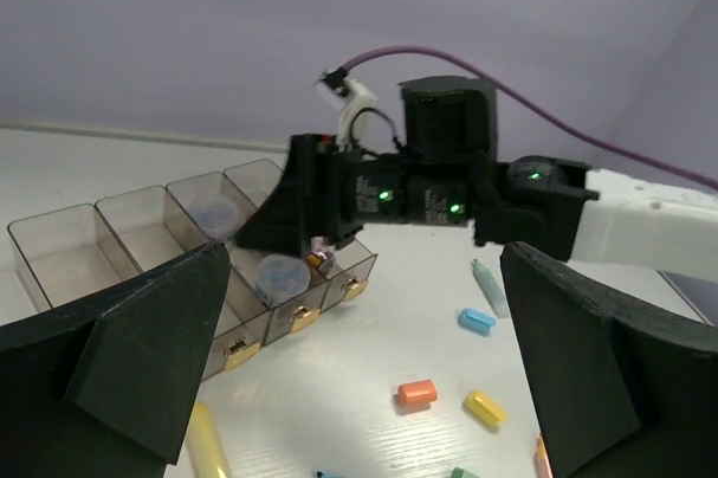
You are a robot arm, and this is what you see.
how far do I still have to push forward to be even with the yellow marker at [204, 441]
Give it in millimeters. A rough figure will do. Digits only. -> 7
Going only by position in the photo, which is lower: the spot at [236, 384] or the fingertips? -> the spot at [236, 384]
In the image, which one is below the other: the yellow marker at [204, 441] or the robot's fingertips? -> the yellow marker at [204, 441]
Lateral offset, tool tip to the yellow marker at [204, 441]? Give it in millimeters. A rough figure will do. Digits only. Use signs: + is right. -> -149
